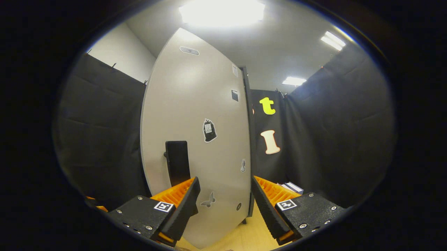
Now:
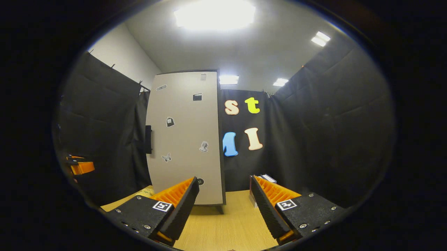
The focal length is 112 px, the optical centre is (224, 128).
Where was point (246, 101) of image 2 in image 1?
[260, 101]
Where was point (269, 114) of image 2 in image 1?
[285, 115]
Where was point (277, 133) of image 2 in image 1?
[295, 136]
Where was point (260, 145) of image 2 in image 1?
[278, 149]
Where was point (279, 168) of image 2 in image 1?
[296, 173]
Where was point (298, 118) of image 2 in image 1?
[317, 120]
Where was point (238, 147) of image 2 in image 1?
[255, 151]
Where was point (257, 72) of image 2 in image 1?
[266, 70]
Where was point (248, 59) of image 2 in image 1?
[256, 57]
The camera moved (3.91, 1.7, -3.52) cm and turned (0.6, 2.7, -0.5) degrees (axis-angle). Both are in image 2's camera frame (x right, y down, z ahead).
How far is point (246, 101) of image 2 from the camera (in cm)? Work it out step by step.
Same point in image 1: (260, 101)
Lens distortion: too large to triangulate
Depth by eye ≈ 52.2 cm
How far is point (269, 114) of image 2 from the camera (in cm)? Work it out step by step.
Same point in image 1: (285, 115)
Lens distortion: too large to triangulate
Depth by eye ≈ 48.6 cm
